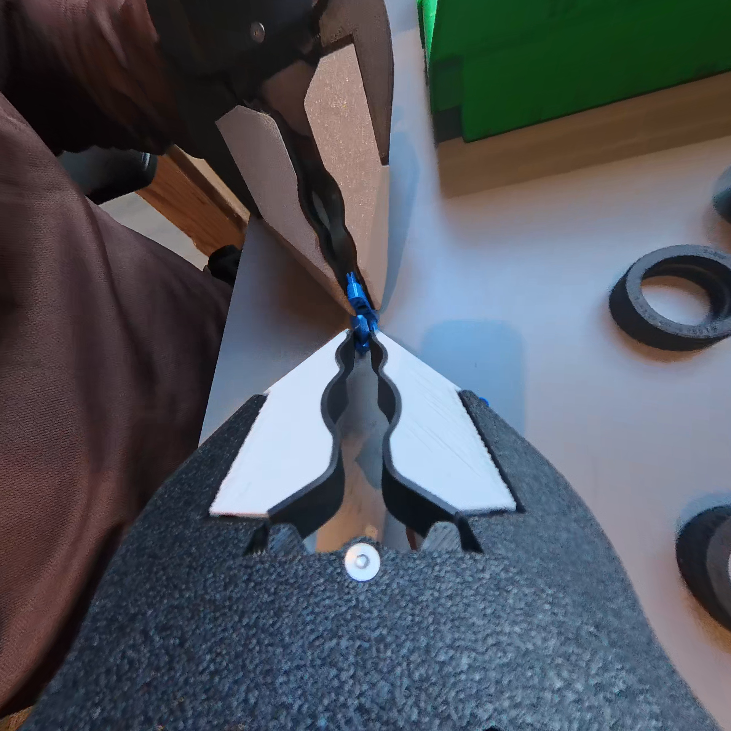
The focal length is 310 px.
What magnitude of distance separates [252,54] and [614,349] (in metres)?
0.190

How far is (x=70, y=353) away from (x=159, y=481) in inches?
3.49

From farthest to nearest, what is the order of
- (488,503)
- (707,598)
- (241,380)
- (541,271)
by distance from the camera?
(241,380) > (541,271) > (707,598) > (488,503)

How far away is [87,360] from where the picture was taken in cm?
17.2

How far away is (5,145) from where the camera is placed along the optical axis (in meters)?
0.167

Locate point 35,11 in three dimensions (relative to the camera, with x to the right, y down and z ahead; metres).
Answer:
(-0.211, -0.227, 0.196)

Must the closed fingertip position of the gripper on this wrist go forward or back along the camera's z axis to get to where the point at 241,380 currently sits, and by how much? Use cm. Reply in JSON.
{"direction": "forward", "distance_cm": 3.5}

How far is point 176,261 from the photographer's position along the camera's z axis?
0.859ft

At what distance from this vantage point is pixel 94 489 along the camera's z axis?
163 mm

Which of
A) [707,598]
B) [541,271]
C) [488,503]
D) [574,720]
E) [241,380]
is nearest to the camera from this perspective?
[574,720]

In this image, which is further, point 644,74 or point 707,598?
point 644,74

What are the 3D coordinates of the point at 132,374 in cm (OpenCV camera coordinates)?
(-14.1, 0.5, 18.6)

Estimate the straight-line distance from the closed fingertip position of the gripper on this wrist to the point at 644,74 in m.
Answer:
0.195

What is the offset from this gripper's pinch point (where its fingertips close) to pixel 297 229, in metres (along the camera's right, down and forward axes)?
(-0.031, -0.049, -0.011)

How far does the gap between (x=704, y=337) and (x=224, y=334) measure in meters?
0.237

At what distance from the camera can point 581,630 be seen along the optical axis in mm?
44

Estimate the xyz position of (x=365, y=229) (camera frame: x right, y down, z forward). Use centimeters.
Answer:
(0.0, -6.1, 13.8)

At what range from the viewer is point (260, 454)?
7.6 cm

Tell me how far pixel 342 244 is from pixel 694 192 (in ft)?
0.583

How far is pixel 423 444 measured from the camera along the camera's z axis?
79mm

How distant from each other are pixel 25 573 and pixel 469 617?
0.709 ft

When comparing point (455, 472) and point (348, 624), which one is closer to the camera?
point (348, 624)

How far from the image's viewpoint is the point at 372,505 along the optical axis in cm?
14.5

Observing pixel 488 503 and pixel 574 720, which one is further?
pixel 488 503

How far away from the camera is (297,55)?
0.124 meters

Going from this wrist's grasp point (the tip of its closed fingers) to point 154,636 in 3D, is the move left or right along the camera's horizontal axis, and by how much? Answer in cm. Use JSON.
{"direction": "left", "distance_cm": 2.9}

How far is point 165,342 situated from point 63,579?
0.136m
